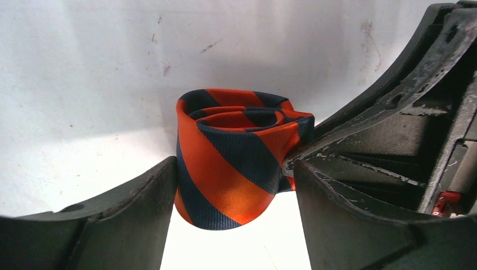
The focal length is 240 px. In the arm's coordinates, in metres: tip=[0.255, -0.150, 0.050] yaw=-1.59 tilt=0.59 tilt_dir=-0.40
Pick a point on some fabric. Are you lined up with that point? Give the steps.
Fabric: at (242, 171)
Going straight down, the gripper lands at: (236, 164)
Offset right in the picture ~ -0.002 m
Offset up in the picture ~ 0.007 m (measured in the arm's xy plane; from this camera angle, the point appears below the landing spot)
Picture right, in the arm's axes = (cos(yaw), sin(yaw)) = (cos(-1.59), sin(-1.59)) = (-0.019, -1.000)
Picture up, in the arm's axes = (-sin(yaw), cos(yaw)) = (1.000, -0.019)
Move = offset right * picture right + offset up * picture up = -0.002 * (-0.019, -1.000) + 0.007 * (1.000, -0.019) = (0.007, 0.002) m
Goal = tip + move = (0.255, -0.150) + (0.007, 0.002) = (0.262, -0.148) m
Length of the move = sqrt(0.007**2 + 0.002**2) = 0.007 m
Lined up (within 0.02 m)? 0.007 < 0.02, so yes
